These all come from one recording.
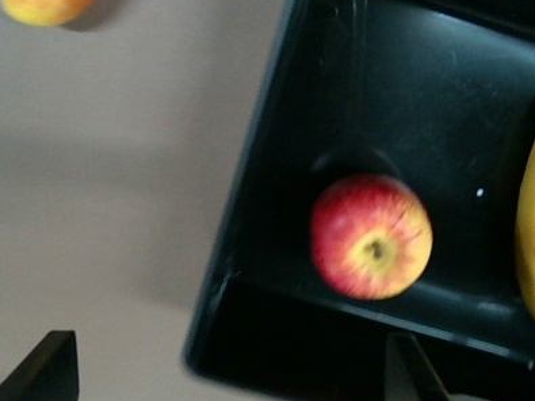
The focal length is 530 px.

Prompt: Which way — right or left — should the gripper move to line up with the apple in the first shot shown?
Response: right

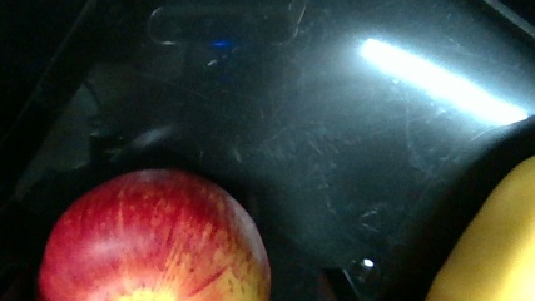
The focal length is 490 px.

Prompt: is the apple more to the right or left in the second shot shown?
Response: left

